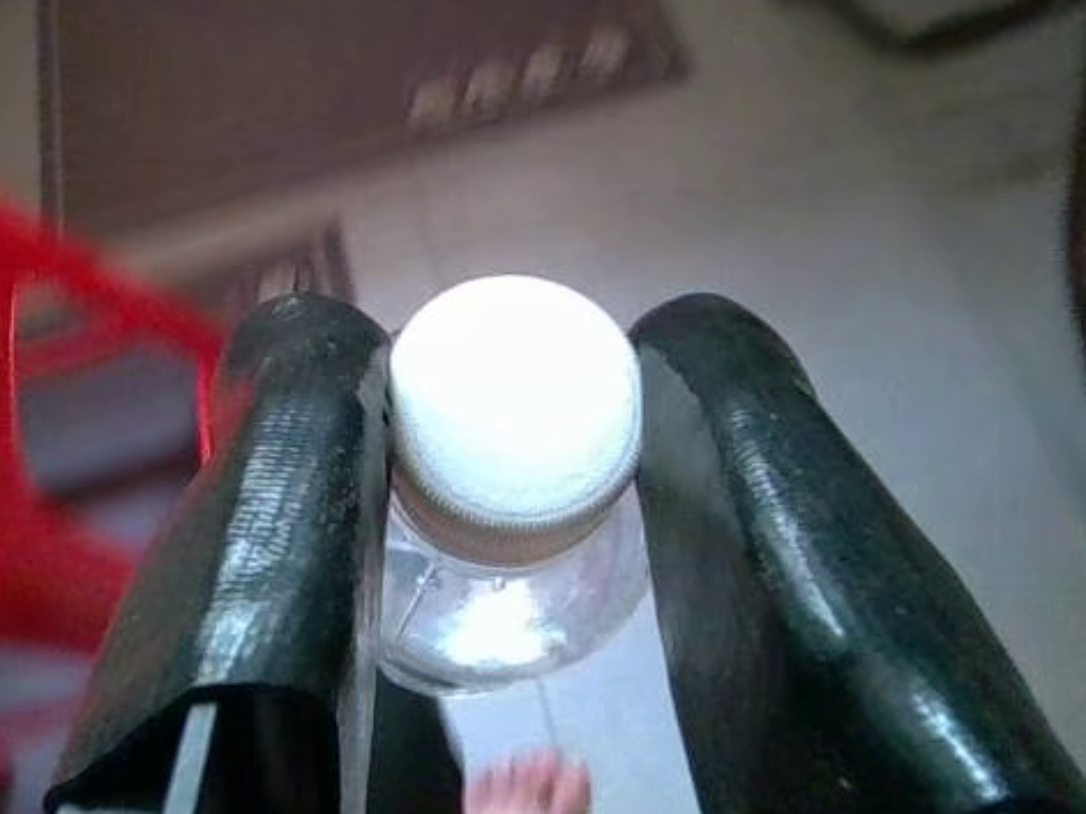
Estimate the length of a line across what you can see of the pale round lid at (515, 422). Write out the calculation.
Real size ≈ 2.7 cm
Edge pixels: (515, 277), (515, 563)
Size in the image = 563 - 277 = 286 px
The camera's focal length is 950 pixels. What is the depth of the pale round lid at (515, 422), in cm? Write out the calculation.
Distance = focal length * real size / size in the image = 950 * 2.7 / 286 = 9.0 cm
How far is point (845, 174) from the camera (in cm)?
89.0
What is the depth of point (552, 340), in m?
0.089
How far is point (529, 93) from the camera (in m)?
0.994
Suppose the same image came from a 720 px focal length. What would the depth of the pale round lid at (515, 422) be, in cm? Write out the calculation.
Distance = focal length * real size / size in the image = 720 * 2.7 / 286 = 6.8 cm
